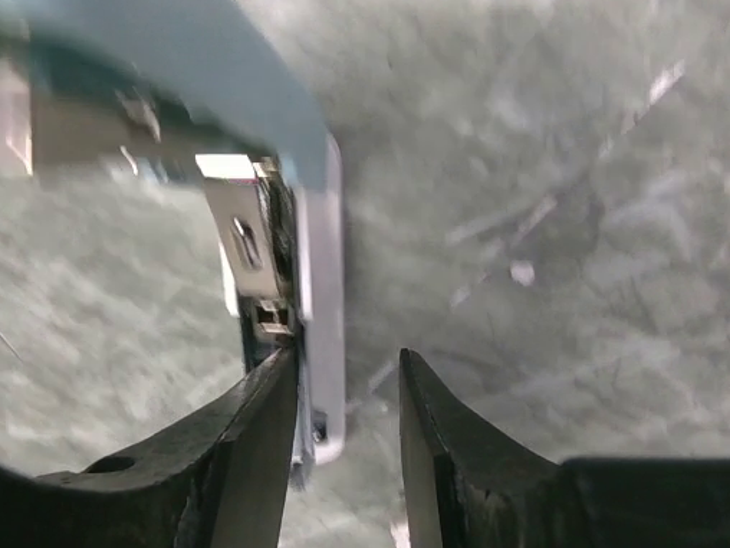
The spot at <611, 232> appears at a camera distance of 149 mm.
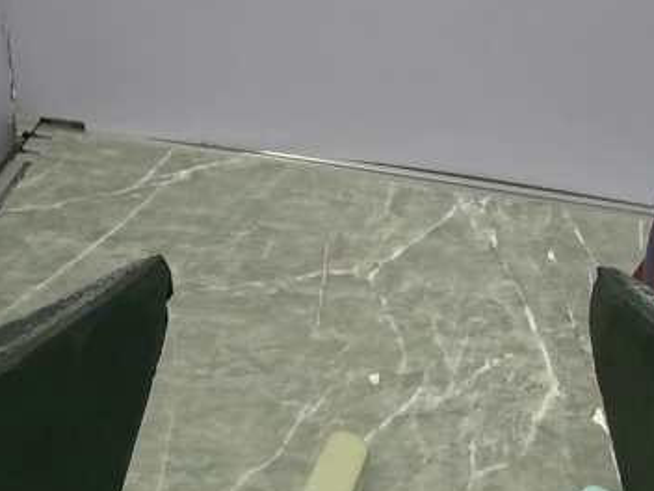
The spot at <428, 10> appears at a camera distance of 684 mm.
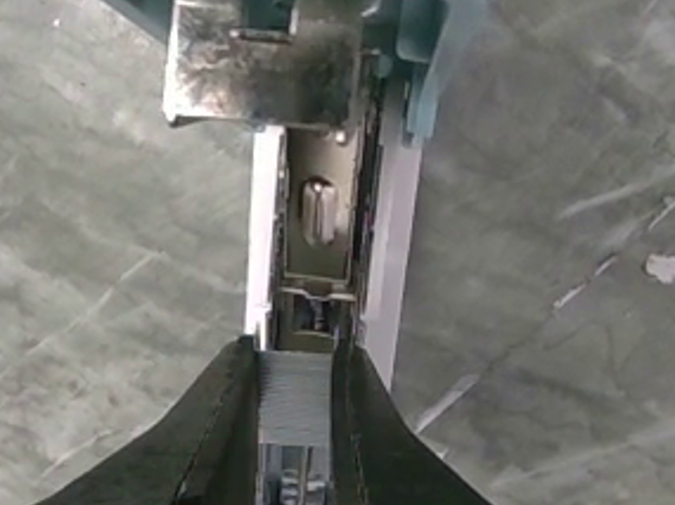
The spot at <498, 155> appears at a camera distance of 173 mm.
